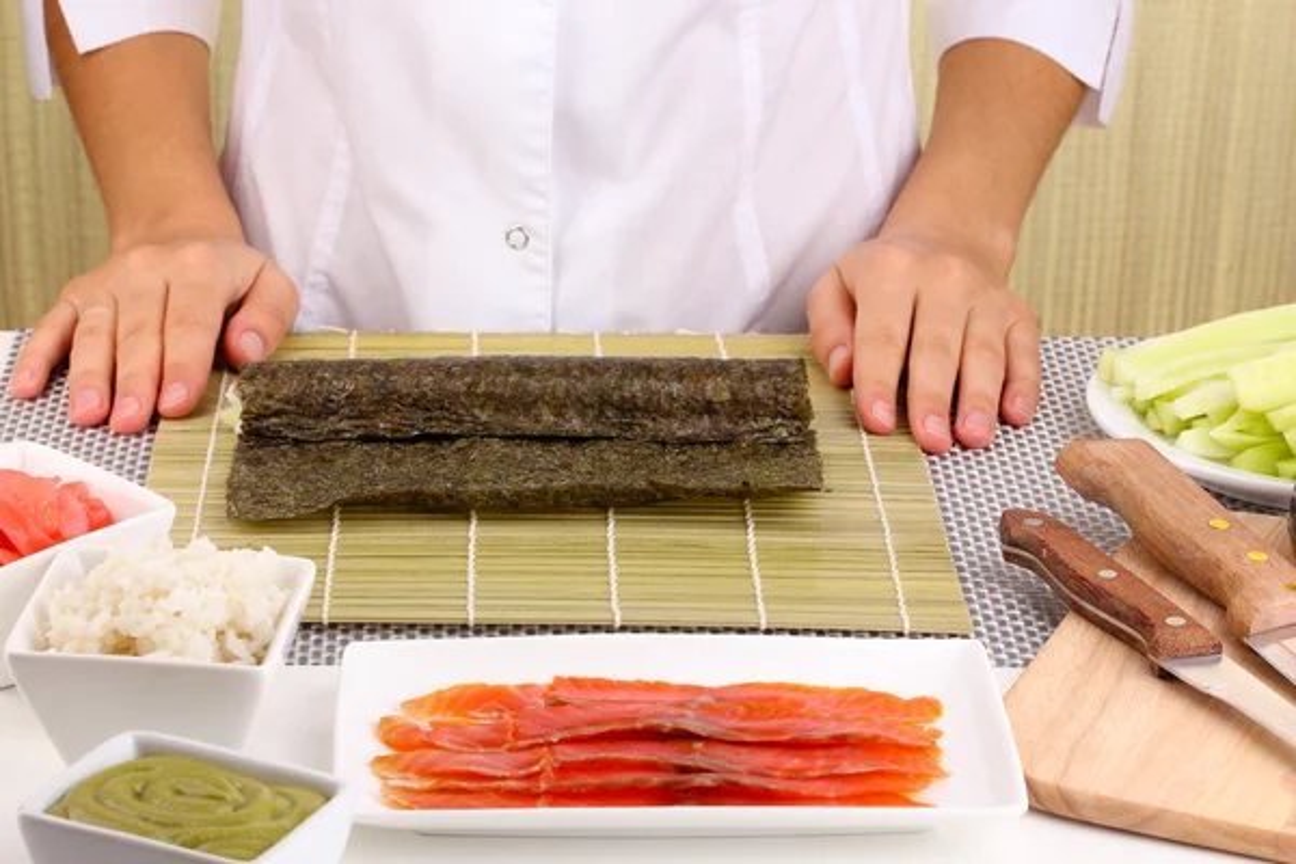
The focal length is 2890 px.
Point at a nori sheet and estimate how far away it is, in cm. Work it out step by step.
Pixel: (504, 474)
Edges: (232, 478), (819, 469)
Apparent size = √((819 - 232)² + (478 - 469)²) = 587 px
Real size ≈ 19.8 cm
Distance = focal length · real size / apparent size = 2890 · 19.8 / 587 = 97.5 cm
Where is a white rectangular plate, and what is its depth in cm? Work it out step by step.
Pixel: (690, 662)
Edges: (340, 713), (1007, 733)
Apparent size = √((1007 - 340)² + (733 - 713)²) = 667 px
Real size ≈ 20.0 cm
Distance = focal length · real size / apparent size = 2890 · 20.0 / 667 = 86.7 cm
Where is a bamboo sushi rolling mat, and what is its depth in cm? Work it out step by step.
Pixel: (621, 547)
Edges: (147, 482), (945, 547)
Apparent size = √((945 - 147)² + (547 - 482)²) = 801 px
Real size ≈ 26.4 cm
Distance = focal length · real size / apparent size = 2890 · 26.4 / 801 = 95.3 cm
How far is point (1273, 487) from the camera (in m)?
0.98
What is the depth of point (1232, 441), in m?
1.00
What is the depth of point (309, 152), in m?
1.19
